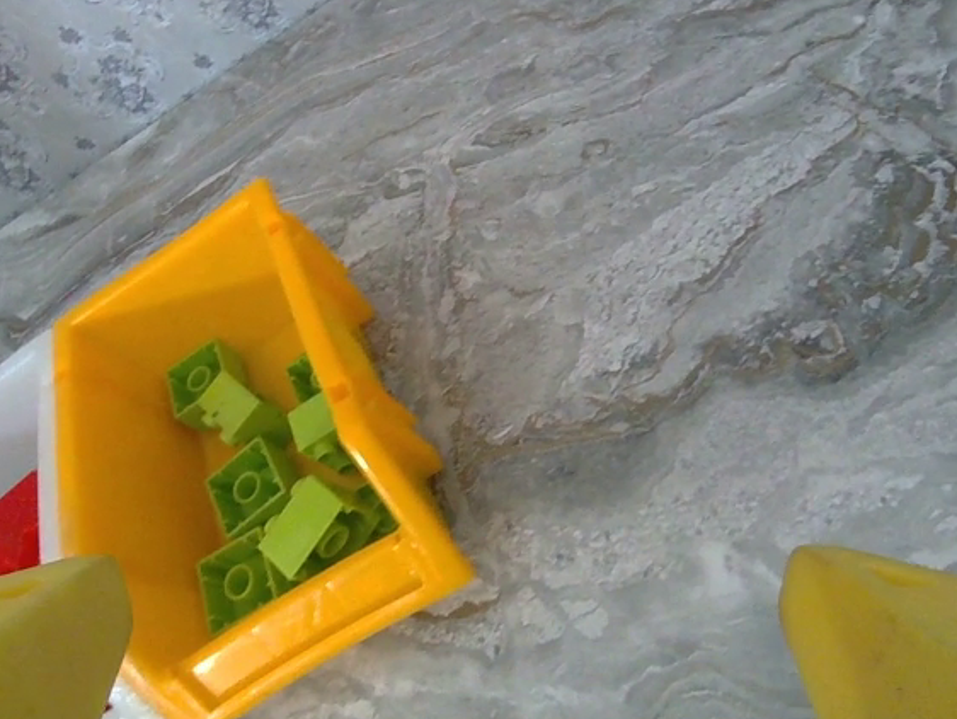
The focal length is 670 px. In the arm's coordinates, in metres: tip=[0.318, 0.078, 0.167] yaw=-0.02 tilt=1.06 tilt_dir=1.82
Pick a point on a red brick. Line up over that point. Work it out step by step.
Red brick: at (7, 523)
Going straight down, the gripper lands at: (665, 669)
Offset right in the picture ≈ -0.258 m
Offset up in the picture ≈ 0.066 m
Picture right, in the arm's axes = (cos(yaw), sin(yaw)) = (cos(-0.02), sin(-0.02)) = (1.000, -0.020)
Picture up, in the arm's axes = (-sin(yaw), cos(yaw)) = (0.020, 1.000)
Move = offset right × picture right + offset up × picture up = -0.258 × (1.000, -0.020) + 0.066 × (0.020, 1.000) = (-0.257, 0.071) m
New position = tip + move = (0.318, 0.078) + (-0.257, 0.071) = (0.061, 0.149) m
Distance to move = √((-0.257)² + 0.071²) = 0.267 m
Lined up before the move (within 0.02 m)? 0.267 ≥ 0.02, so no
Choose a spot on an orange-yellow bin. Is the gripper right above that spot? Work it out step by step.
Orange-yellow bin: at (123, 418)
Going straight down, the gripper lands at: (665, 669)
Offset right in the picture ≈ -0.200 m
Offset up in the picture ≈ 0.104 m
Picture right, in the arm's axes = (cos(yaw), sin(yaw)) = (cos(-0.02), sin(-0.02)) = (1.000, -0.020)
Picture up, in the arm's axes = (-sin(yaw), cos(yaw)) = (0.020, 1.000)
Move = offset right × picture right + offset up × picture up = -0.200 × (1.000, -0.020) + 0.104 × (0.020, 1.000) = (-0.198, 0.108) m
New position = tip + move = (0.318, 0.078) + (-0.198, 0.108) = (0.120, 0.186) m
Distance to move = √((-0.198)² + 0.108²) = 0.226 m
Lined up (within 0.02 m)? 0.226 ≥ 0.02, so no
